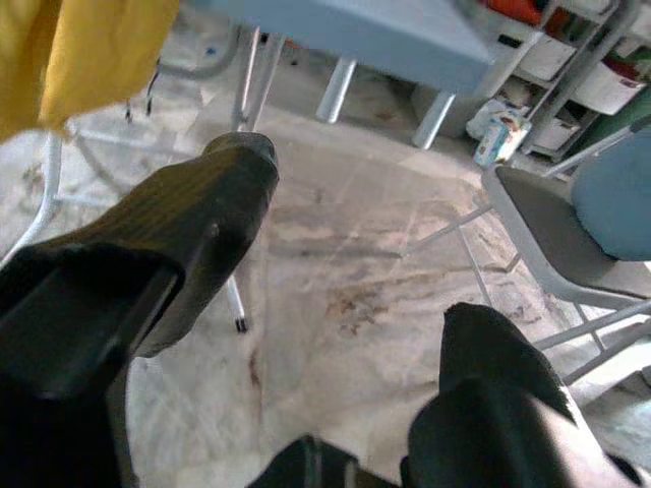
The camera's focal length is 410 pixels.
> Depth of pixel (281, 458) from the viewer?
roughly 9.9 cm
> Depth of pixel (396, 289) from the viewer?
roughly 99.8 cm
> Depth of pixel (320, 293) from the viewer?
roughly 104.7 cm
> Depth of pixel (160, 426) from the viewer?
roughly 90.9 cm
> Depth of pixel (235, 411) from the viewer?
roughly 88.4 cm
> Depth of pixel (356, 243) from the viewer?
roughly 112.6 cm
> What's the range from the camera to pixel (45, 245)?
roughly 6.0 cm
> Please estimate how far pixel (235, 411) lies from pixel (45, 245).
roughly 91.9 cm
